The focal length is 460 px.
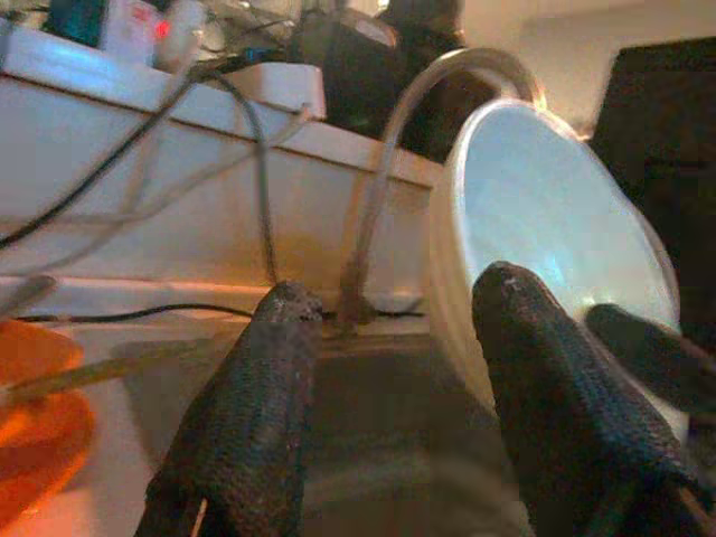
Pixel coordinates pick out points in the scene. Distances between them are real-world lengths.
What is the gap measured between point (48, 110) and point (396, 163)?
1.177ft

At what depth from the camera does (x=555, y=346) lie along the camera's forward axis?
0.235 ft

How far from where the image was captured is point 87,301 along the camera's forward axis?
1.390 ft

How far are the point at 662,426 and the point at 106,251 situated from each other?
1.529ft

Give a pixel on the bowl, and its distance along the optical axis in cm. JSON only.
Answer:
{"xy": [549, 212], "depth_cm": 24.8}

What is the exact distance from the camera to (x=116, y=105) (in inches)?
14.98

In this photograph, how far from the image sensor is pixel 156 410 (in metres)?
0.33

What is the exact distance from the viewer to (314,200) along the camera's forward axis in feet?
1.77

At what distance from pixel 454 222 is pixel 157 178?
0.37 meters

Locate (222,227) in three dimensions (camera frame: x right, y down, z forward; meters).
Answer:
(-0.150, -0.049, 0.487)

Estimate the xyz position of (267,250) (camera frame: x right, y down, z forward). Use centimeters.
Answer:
(-9.4, -2.3, 45.5)

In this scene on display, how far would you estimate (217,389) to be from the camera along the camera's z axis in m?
0.07

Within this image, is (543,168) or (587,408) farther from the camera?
(543,168)

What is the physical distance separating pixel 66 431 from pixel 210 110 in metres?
0.29

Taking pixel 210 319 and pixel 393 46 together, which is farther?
pixel 393 46

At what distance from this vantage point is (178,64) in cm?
40.4

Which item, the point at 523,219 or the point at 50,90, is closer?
the point at 523,219

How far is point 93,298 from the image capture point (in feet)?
1.40
